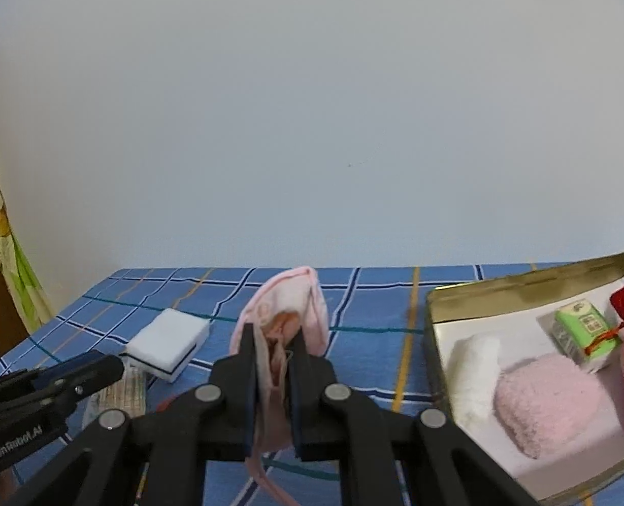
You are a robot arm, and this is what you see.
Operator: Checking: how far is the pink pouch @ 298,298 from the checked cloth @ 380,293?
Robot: Approximately 0.248 m.
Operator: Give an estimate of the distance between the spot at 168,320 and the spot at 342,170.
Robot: About 0.260 m apart.
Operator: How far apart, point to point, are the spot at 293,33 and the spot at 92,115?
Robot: ~0.409 m
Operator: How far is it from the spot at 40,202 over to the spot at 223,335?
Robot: That's roughly 0.770 m.
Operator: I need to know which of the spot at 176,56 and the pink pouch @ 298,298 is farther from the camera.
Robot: The farther one is the spot at 176,56.
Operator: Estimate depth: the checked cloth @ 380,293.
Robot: That's 0.344 m.
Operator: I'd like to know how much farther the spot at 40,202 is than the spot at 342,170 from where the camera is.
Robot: Roughly 0.275 m farther from the camera.
